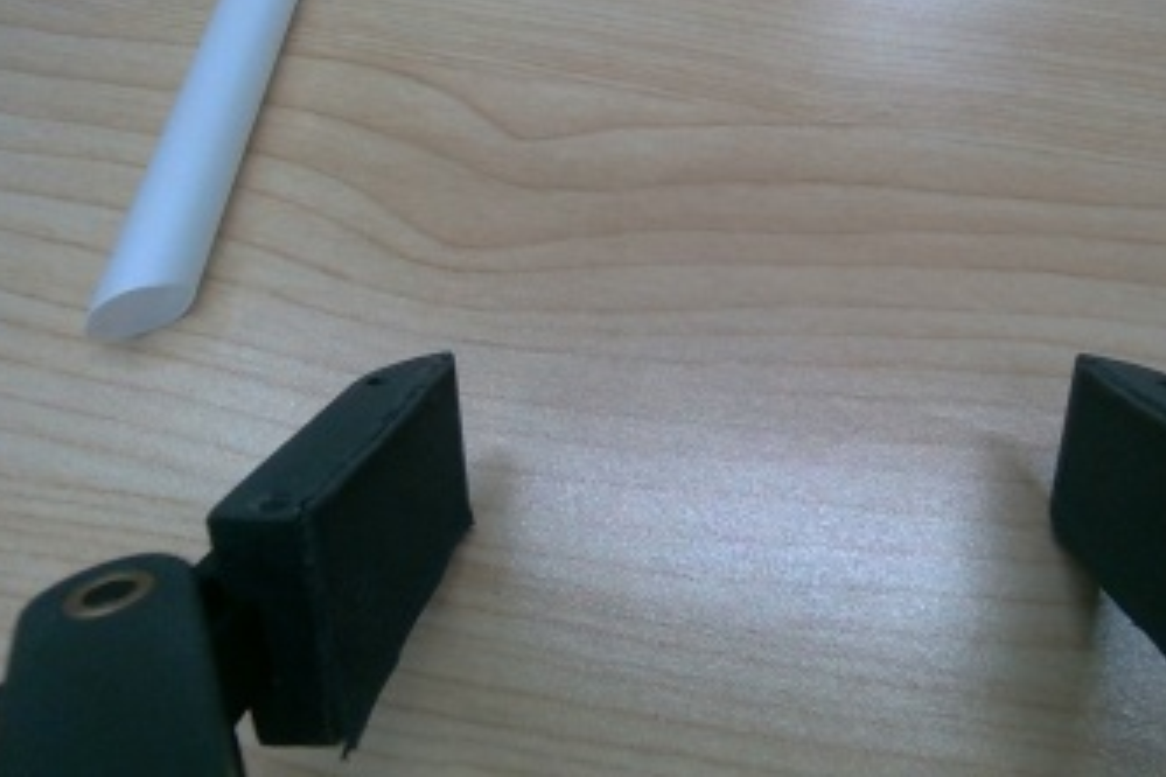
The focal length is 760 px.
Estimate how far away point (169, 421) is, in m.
0.11
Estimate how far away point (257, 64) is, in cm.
13.5
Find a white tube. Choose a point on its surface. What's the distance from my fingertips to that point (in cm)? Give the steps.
Where the fingertips would meet: at (752, 400), depth: about 11.2 cm
White tube: at (148, 285), depth: about 10.9 cm
Ahead = object depth - fingertip depth = 10.9 - 11.2 = -0.3 cm
Right of the fingertips: about -8.8 cm
Down from the fingertips: about -1.7 cm
Straight-line distance = sqrt(ahead^2 + right^2 + down^2) = sqrt((-0.3)^2 + (-8.8)^2 + (-1.7)^2) = 9.0 cm
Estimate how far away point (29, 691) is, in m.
0.05
